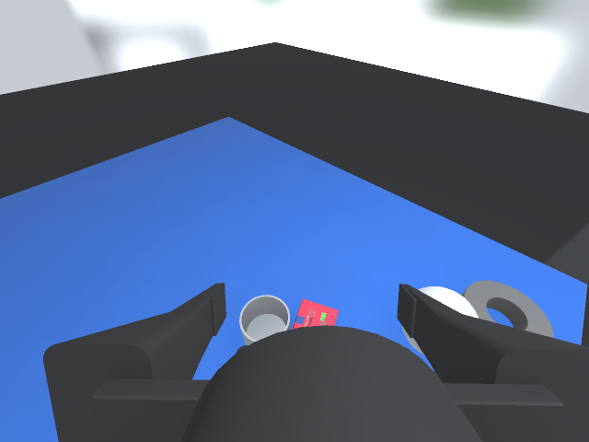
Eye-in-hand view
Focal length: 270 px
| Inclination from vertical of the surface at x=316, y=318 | 90 degrees |
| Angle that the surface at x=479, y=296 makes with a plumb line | 90 degrees |
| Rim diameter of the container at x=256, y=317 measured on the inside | 4 cm |
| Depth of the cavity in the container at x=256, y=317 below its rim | 3 cm |
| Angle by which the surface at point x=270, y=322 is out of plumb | 90 degrees |
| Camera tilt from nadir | 46 degrees |
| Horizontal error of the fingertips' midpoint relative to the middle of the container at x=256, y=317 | 4 cm |
